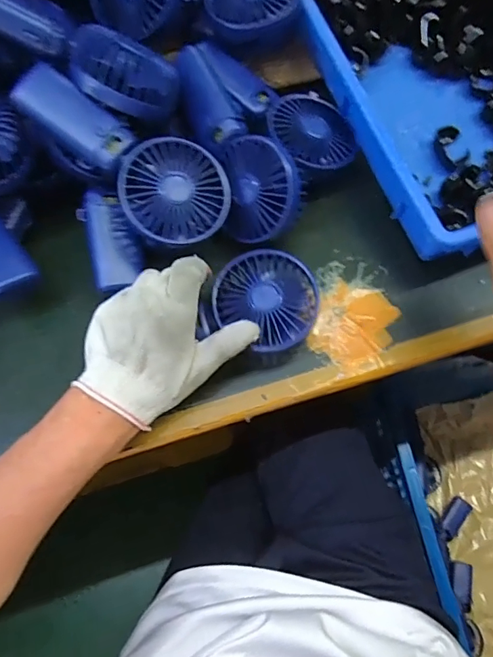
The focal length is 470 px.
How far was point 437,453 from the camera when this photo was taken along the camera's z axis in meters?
1.03

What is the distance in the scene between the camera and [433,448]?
1.04 m

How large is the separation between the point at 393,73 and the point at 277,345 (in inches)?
13.29

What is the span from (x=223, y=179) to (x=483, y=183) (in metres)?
0.26

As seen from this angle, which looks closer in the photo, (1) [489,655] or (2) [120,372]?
(2) [120,372]

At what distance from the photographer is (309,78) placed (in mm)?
512

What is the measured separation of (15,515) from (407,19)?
0.59 meters

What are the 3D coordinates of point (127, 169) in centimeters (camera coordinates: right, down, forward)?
(-9.5, -12.7, 38.3)

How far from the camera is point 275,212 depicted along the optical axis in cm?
40.4

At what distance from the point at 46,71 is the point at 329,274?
288 millimetres

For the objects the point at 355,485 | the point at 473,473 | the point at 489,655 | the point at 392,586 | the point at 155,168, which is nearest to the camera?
the point at 155,168

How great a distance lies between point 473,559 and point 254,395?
2.768ft

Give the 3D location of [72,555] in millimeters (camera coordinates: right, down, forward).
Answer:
(-327, 429, 873)

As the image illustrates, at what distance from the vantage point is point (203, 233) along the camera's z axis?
0.40 meters

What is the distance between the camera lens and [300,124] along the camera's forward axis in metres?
0.44

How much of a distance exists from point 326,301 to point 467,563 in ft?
2.70

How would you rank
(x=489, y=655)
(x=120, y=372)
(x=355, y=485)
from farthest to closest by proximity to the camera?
(x=489, y=655) > (x=355, y=485) > (x=120, y=372)

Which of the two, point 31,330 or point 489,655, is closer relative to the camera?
point 31,330

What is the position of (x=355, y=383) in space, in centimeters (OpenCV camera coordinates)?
(9.5, 4.8, 40.4)

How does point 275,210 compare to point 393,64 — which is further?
point 393,64

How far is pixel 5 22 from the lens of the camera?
36.2cm

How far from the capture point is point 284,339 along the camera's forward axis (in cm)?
37.6

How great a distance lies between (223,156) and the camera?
0.42 m
